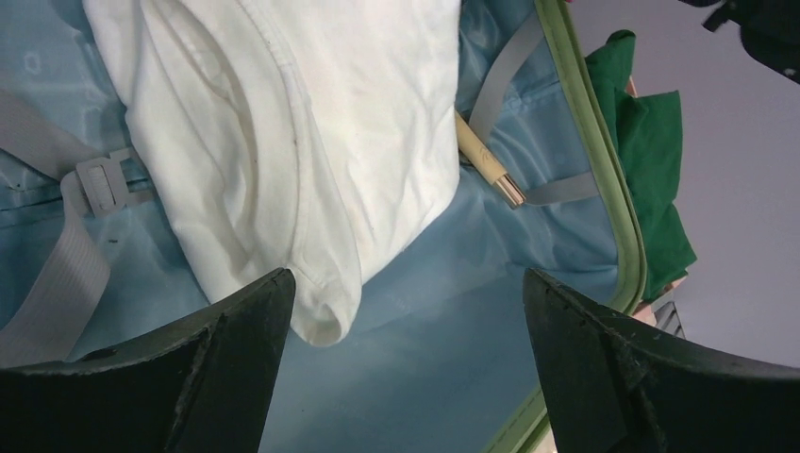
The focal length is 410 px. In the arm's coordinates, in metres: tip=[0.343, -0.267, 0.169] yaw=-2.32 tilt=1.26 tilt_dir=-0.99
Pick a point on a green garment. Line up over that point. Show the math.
Green garment: pixel (642, 118)
Going straight down, the gripper lands at: (305, 304)
Gap right in the picture: about 0.321 m
Gap up in the picture: about 0.206 m
Picture right, in the arm's axes = (cos(yaw), sin(yaw)) = (cos(-2.32), sin(-2.32)) = (-0.681, -0.732)
Picture up, in the arm's axes = (-sin(yaw), cos(yaw)) = (0.732, -0.681)
Move = gap right * picture right + gap up * picture up = 0.321 * (-0.681, -0.732) + 0.206 * (0.732, -0.681) = (-0.068, -0.375) m
Target = tip + move = (0.343, -0.267) + (-0.068, -0.375) = (0.275, -0.642) m
Length of the move = sqrt((-0.068)^2 + (-0.375)^2) = 0.381 m
Lined up before moving (within 0.02 m)? 0.381 >= 0.02, so no
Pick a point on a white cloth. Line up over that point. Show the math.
White cloth: pixel (287, 96)
Going straight down, the gripper lands at: (305, 304)
Gap right in the picture: about -0.033 m
Gap up in the picture: about 0.098 m
Picture right, in the arm's axes = (cos(yaw), sin(yaw)) = (cos(-2.32), sin(-2.32)) = (-0.681, -0.732)
Picture up, in the arm's axes = (-sin(yaw), cos(yaw)) = (0.732, -0.681)
Move = gap right * picture right + gap up * picture up = -0.033 * (-0.681, -0.732) + 0.098 * (0.732, -0.681) = (0.094, -0.043) m
Target = tip + move = (0.343, -0.267) + (0.094, -0.043) = (0.437, -0.310) m
Length of the move = sqrt(0.094^2 + (-0.043)^2) = 0.103 m
Lined up before moving (within 0.02 m)? 0.103 >= 0.02, so no
